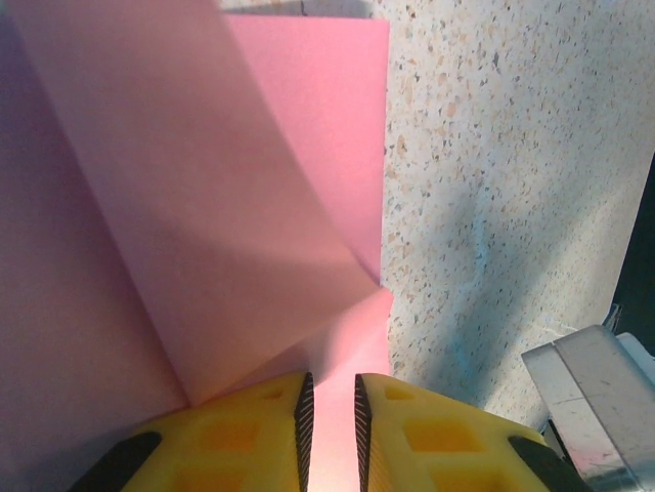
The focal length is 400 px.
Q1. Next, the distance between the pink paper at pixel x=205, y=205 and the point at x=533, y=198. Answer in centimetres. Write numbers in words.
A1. Sixteen centimetres

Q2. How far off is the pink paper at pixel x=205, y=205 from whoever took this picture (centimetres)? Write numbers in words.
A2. Six centimetres

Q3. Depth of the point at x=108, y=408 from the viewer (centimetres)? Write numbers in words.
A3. Six centimetres

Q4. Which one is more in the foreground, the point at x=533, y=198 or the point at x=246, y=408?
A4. The point at x=246, y=408

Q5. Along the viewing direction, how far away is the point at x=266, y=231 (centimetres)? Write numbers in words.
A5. Seven centimetres

